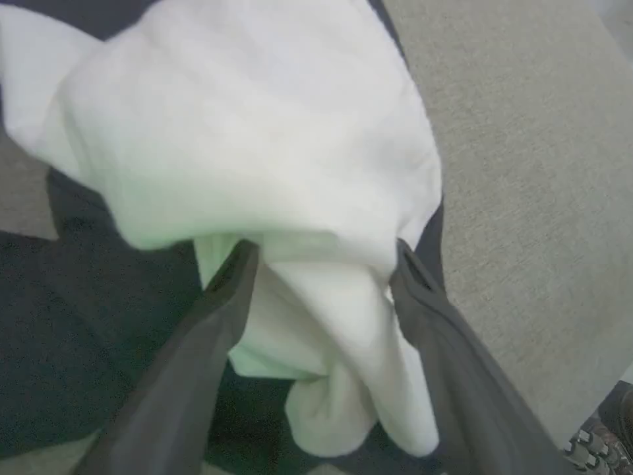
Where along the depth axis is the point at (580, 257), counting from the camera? 225 mm.
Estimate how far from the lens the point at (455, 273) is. 189 mm.
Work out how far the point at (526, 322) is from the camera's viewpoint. 197 mm.
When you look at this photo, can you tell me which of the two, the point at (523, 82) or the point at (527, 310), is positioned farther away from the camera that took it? The point at (523, 82).
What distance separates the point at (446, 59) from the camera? 223 mm.
